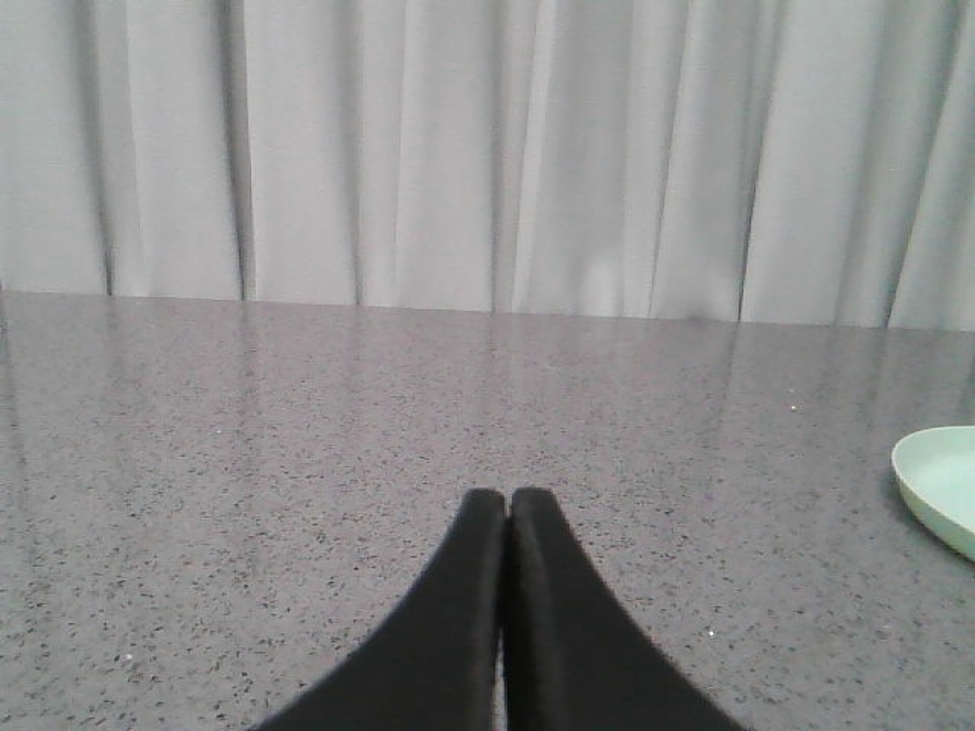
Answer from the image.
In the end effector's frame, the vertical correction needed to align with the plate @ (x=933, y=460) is 166 millimetres down.
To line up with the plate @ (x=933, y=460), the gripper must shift right.
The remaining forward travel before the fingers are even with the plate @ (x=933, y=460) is 285 millimetres.
